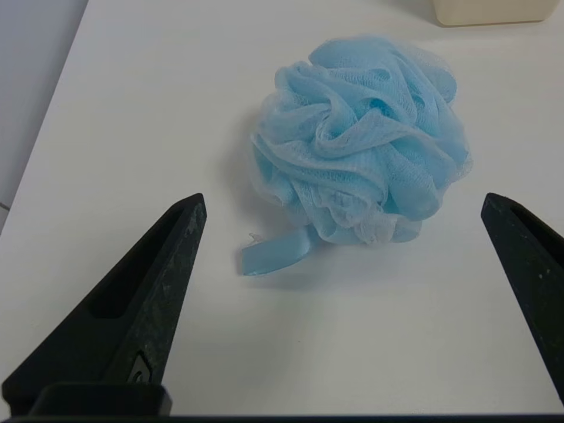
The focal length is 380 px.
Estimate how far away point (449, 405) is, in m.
0.223
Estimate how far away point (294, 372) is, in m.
0.235
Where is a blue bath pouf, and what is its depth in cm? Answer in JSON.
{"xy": [358, 141], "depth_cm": 18.3}
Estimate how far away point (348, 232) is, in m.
0.209
